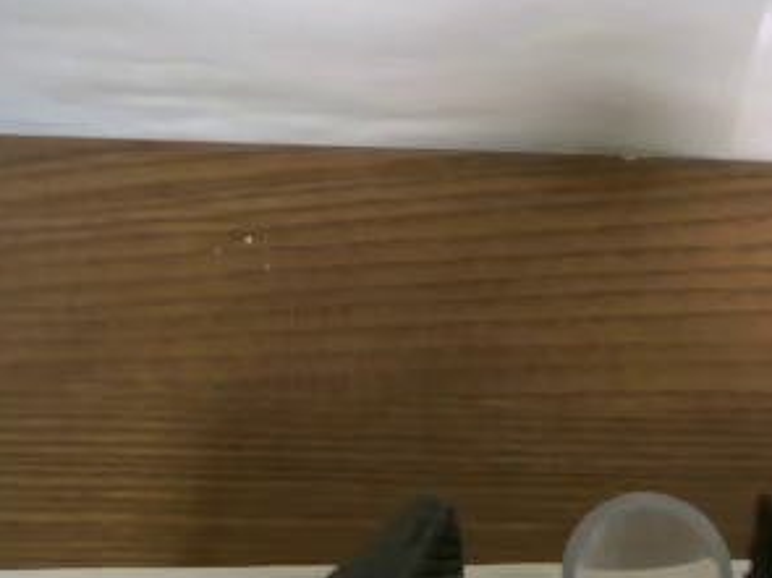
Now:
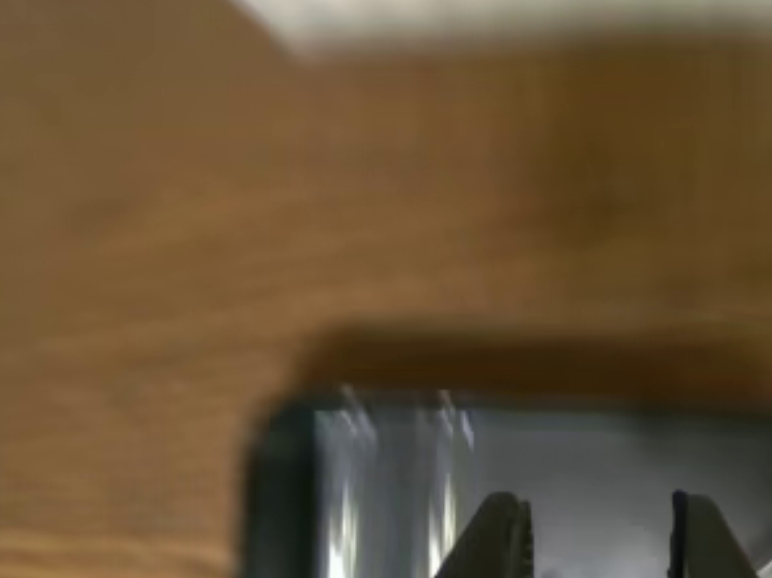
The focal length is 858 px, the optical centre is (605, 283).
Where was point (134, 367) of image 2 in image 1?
out of view
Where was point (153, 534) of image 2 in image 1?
out of view
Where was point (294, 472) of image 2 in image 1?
out of view
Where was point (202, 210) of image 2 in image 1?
out of view
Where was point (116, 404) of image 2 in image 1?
out of view
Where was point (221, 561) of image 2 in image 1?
out of view
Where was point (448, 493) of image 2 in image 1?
out of view
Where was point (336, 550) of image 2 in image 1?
out of view
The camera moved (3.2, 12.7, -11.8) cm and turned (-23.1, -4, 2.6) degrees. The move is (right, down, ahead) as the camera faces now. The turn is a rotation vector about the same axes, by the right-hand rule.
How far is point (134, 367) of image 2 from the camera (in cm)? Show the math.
Same point in image 1: out of view, so can't triangulate
Estimated depth ≈ 32.5 cm
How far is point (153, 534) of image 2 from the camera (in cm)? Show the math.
Same point in image 1: out of view, so can't triangulate
Estimated depth ≈ 31.5 cm
